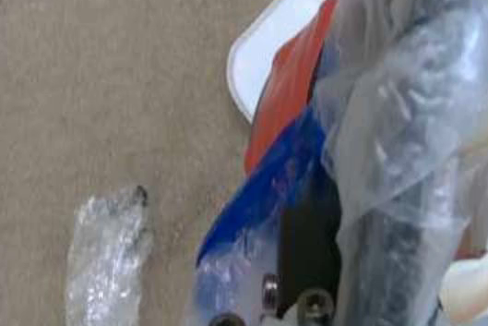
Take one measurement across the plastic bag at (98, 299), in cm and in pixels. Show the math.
Real size ≈ 5.8 cm
Edge pixels: (66, 293), (138, 307)
Size in the image = sqrt((138 - 66)^2 + (307 - 293)^2) = 73 px
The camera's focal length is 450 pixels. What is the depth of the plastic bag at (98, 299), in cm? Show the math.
Depth = focal length * real size / size in the image = 450 * 5.8 / 73 = 35.8 cm
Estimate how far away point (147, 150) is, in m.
0.44
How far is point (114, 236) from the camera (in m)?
0.39
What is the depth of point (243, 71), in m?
0.47
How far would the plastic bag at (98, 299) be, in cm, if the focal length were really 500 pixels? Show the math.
Depth = focal length * real size / size in the image = 500 * 5.8 / 73 = 39.7 cm
